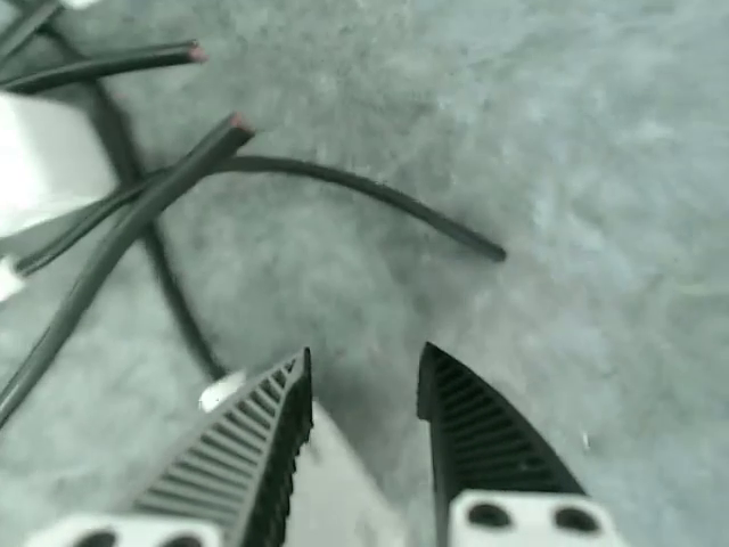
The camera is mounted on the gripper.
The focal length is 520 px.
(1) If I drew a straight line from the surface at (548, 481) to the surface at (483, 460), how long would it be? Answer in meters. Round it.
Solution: 0.01 m.
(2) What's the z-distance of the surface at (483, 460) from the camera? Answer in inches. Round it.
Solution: 3 in.
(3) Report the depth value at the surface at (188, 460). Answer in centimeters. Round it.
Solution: 9 cm.
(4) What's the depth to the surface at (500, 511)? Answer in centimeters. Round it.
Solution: 7 cm.
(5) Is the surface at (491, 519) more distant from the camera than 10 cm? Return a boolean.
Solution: False
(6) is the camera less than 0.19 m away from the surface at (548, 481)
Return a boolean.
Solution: True
